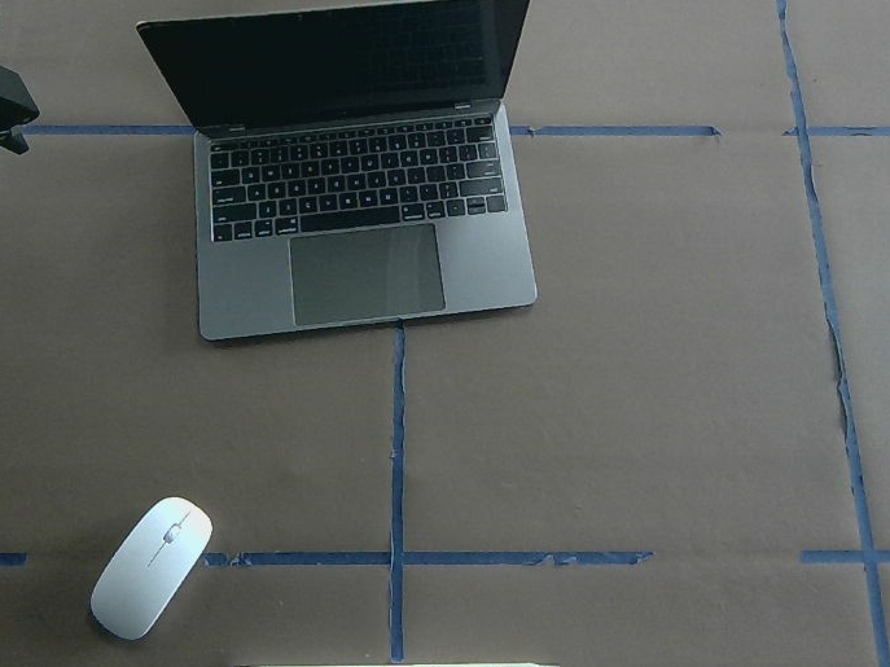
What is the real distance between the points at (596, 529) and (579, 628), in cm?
8.0
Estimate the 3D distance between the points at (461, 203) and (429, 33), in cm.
18.1
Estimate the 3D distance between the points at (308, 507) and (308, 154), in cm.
32.8
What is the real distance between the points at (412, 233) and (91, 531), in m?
0.379
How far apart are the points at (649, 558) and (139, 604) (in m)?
0.418
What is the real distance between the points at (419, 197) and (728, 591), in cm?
43.4
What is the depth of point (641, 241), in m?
0.860
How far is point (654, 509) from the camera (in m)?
0.770
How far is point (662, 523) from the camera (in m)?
0.768
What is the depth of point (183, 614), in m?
0.737
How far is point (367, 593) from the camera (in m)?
0.745
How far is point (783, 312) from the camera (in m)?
0.833
